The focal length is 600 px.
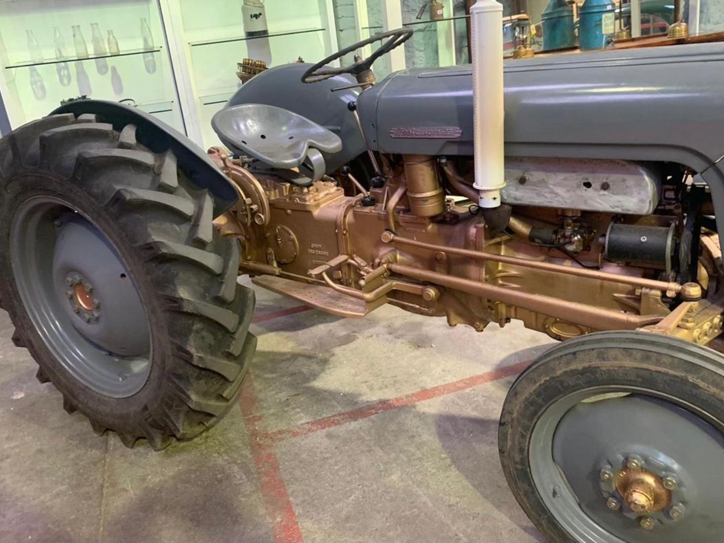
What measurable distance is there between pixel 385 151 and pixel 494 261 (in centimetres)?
45

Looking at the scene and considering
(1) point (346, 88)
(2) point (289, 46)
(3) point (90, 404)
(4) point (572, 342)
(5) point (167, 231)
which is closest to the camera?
(4) point (572, 342)

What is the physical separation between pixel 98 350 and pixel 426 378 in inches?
47.4

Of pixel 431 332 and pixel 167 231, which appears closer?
pixel 167 231

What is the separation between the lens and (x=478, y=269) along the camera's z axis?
1743mm

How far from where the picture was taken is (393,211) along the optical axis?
1.89m

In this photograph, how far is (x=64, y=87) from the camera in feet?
14.6

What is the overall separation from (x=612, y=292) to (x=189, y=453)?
138 centimetres

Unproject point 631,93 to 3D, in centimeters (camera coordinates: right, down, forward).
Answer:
(58, -38, 129)

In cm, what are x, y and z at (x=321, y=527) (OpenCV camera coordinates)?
(-11, 69, 162)

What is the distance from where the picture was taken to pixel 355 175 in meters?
2.70

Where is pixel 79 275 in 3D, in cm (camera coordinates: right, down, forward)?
(-94, 1, 200)

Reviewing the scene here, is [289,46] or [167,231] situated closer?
[167,231]

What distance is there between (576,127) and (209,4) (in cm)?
395

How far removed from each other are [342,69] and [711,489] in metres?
1.60

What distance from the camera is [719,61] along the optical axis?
1.23m

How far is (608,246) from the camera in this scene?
1464mm

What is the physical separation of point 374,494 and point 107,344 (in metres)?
1.04

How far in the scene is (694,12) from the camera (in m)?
3.50

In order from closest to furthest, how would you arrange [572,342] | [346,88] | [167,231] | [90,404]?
[572,342], [167,231], [90,404], [346,88]

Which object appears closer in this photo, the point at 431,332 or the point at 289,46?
the point at 431,332

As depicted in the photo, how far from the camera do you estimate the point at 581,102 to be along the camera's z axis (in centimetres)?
134

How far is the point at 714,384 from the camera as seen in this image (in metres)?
1.10
